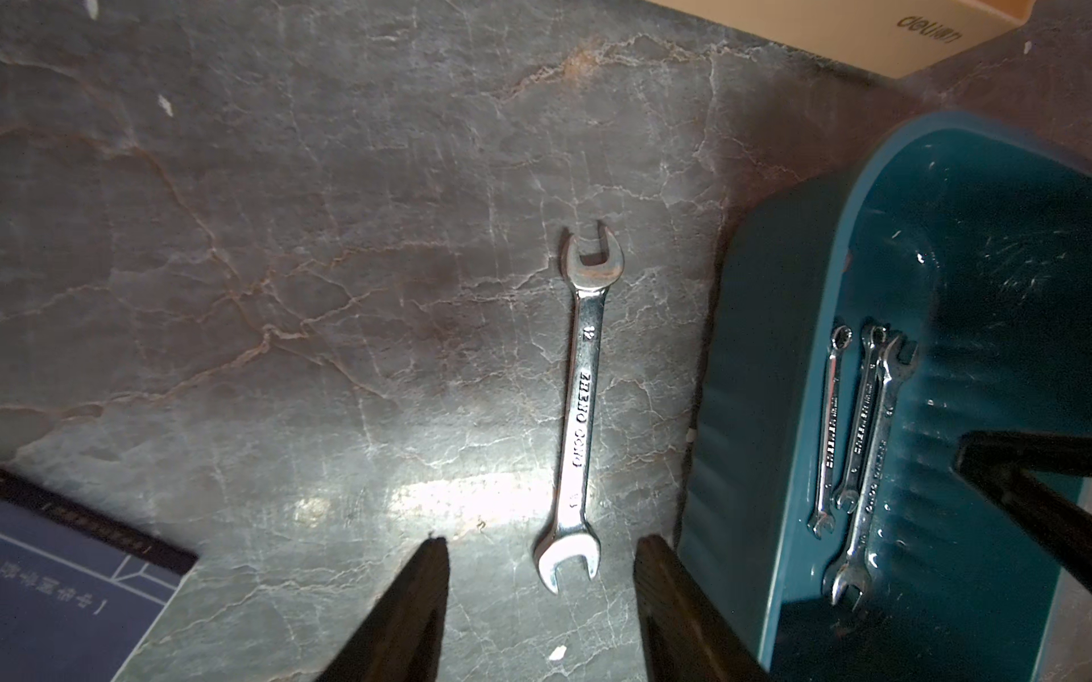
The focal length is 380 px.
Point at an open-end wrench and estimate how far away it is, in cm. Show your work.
Position in the image: (847, 574)
Opposite edges: (844, 593), (899, 332)
Apparent span = √((899 − 844)² + (593 − 332)²) = 267 px
Real span ≈ 14.1 cm
Distance from the camera = focal length × real span / apparent span = 380 × 14.1 / 267 = 20.1 cm
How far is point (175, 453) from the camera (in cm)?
13.2
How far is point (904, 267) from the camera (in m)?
0.21
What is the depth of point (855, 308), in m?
0.20
